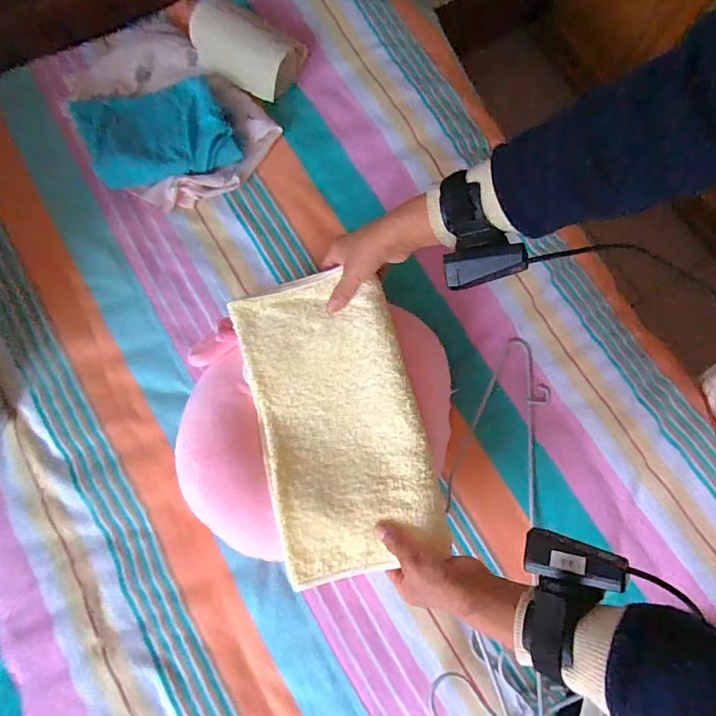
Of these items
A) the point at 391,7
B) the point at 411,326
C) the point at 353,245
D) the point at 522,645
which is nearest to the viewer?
the point at 522,645

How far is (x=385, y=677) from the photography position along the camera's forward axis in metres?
0.515

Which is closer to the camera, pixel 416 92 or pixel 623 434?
pixel 623 434

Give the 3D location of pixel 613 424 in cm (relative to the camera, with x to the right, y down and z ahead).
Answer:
(32.3, 8.5, 58.0)

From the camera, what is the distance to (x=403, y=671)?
512mm

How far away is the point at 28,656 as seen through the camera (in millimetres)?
510

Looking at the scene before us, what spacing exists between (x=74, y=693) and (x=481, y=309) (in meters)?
0.641

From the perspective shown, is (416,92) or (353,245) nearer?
(353,245)

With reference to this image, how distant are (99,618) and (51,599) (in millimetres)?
60

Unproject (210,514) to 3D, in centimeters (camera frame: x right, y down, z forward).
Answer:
(-15.6, 16.6, 48.6)

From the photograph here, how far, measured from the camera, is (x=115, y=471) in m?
0.559

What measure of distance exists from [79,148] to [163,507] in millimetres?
482

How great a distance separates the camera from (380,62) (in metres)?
0.677

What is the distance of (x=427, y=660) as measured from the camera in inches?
20.05

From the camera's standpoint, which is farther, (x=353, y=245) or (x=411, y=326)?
(x=411, y=326)

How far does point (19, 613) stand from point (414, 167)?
28.83 inches

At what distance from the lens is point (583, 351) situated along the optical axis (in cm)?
60.0

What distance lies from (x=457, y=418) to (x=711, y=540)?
0.326 m

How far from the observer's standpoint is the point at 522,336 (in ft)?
1.950

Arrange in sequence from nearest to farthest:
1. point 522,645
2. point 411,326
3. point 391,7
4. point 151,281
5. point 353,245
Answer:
point 522,645, point 353,245, point 411,326, point 151,281, point 391,7

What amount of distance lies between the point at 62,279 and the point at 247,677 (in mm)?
531

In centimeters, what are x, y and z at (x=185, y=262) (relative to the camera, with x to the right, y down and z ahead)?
(-22.9, -12.7, 60.9)

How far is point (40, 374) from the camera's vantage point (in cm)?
56.8
